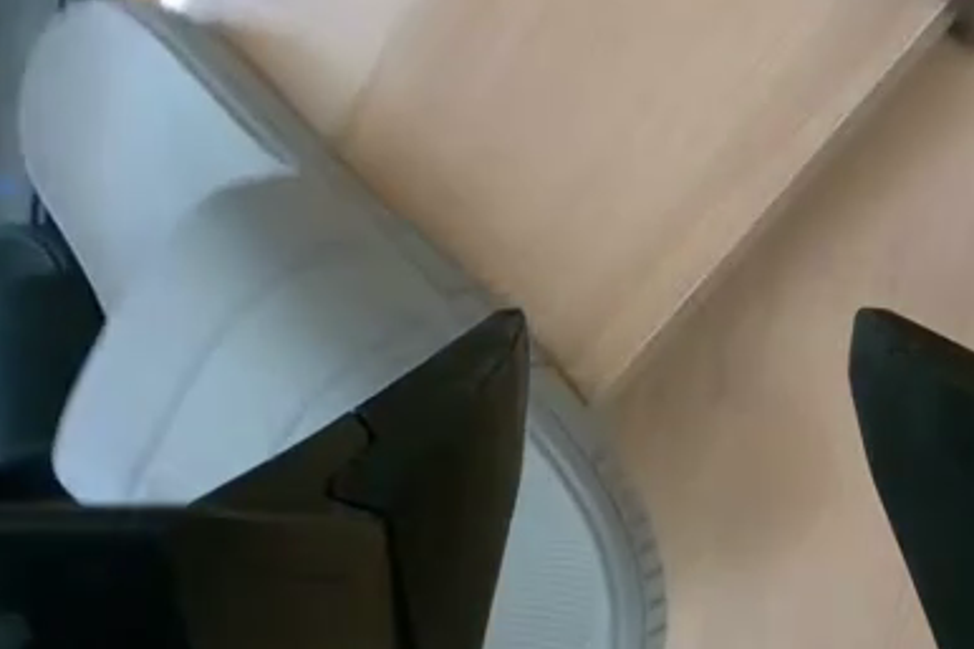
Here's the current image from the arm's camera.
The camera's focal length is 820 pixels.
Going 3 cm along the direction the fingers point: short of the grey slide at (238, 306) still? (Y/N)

Y.

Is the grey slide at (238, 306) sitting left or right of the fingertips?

left

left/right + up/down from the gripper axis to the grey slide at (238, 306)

Left by 8.5 cm and down by 2.1 cm.

